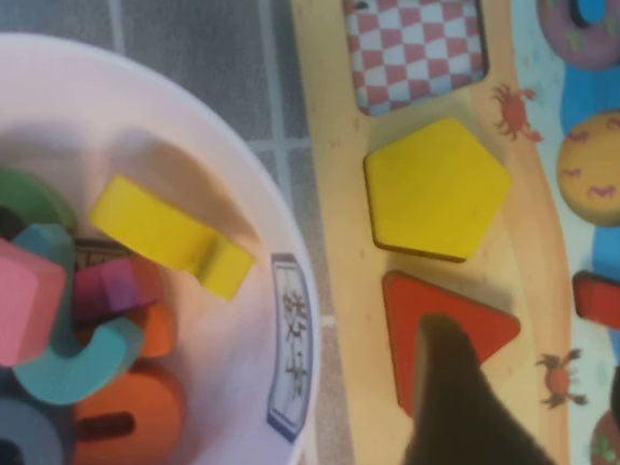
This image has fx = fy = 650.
Need depth of the yellow pentagon near (x=438, y=189) from the camera. Measure in centimeters. Digits only.
Answer:
16.5
distance camera pixel (x=282, y=41)
Measure in centimeters. Digits only.
Answer:
17.3
Compute the depth of pixel (x=294, y=276) in camera coordinates. Measure in centimeters. Digits only.
Answer:
13.8
what depth is pixel (x=17, y=24) at
Measure in centimeters. Digits only.
Answer:
17.1
